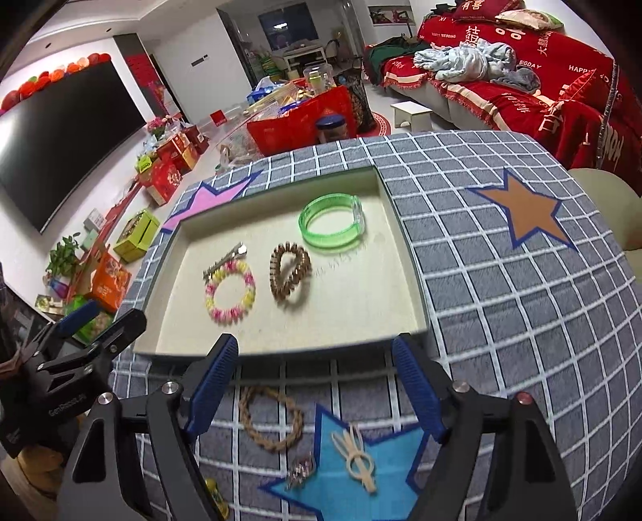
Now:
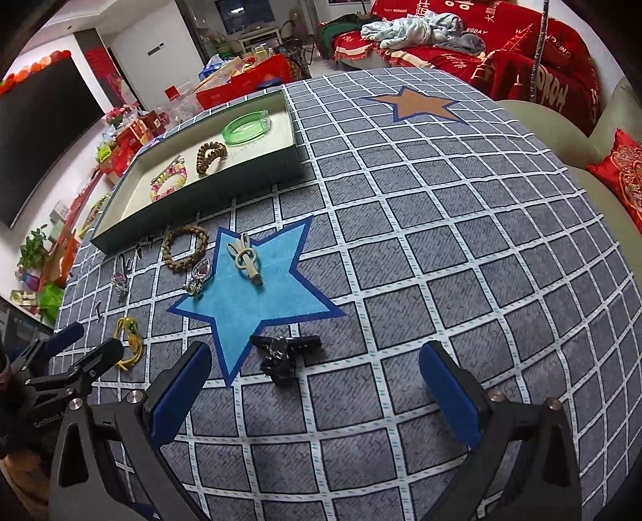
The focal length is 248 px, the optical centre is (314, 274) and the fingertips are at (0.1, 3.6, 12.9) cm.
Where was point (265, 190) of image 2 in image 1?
[375, 361]
